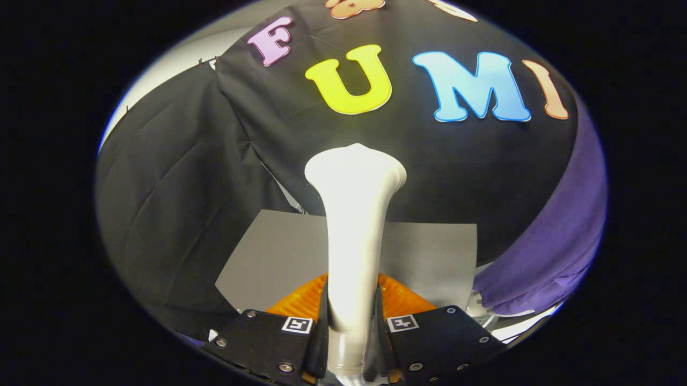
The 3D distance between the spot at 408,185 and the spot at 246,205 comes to 82 centimetres.
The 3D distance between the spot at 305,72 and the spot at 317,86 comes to 9 centimetres.
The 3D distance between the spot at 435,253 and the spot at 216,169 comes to 93 centimetres.
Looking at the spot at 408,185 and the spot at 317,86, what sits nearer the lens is the spot at 317,86.
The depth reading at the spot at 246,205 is 83 centimetres.
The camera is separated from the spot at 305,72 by 48 centimetres.
